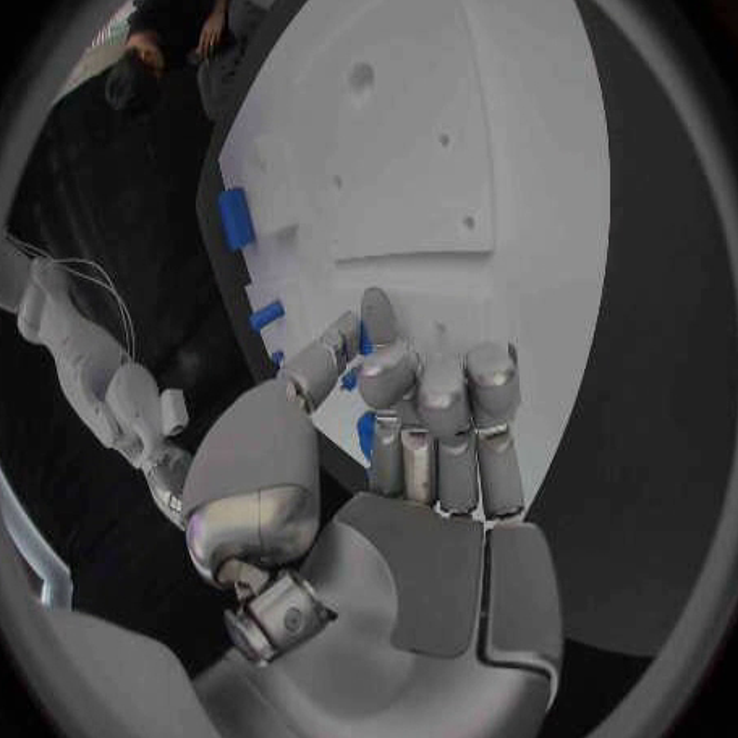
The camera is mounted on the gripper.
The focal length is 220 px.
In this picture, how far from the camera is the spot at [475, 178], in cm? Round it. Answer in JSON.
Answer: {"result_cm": 8}
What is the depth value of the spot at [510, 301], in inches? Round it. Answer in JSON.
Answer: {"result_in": 4}
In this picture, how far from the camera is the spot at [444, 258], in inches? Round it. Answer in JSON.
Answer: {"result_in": 4}
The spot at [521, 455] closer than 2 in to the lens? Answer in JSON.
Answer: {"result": false}
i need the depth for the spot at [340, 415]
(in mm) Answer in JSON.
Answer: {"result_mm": 284}
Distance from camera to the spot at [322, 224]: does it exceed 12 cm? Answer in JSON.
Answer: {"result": true}
